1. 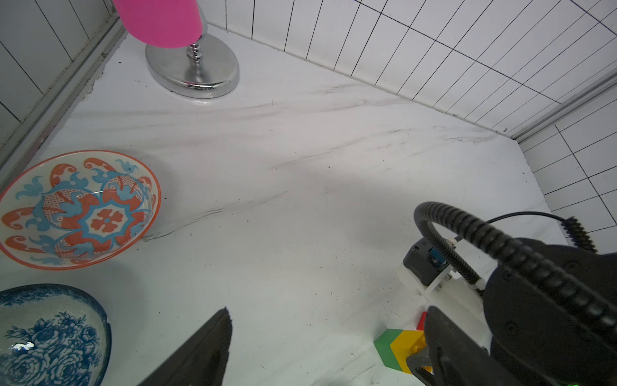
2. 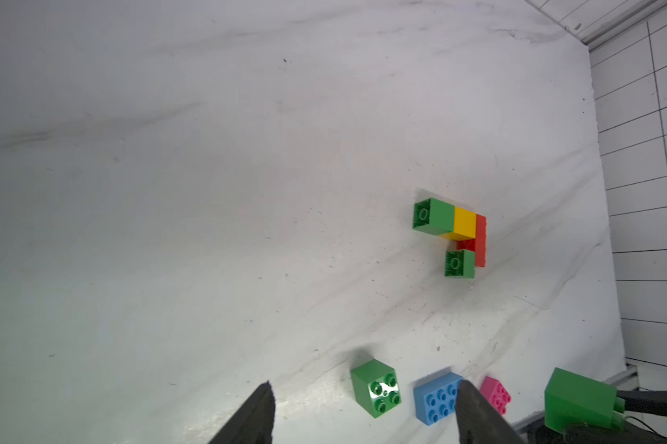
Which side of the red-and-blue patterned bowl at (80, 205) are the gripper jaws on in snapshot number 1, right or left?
right
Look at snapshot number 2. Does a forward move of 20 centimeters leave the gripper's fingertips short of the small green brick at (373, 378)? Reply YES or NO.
NO
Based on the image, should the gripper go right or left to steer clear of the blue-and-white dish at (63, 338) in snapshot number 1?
right
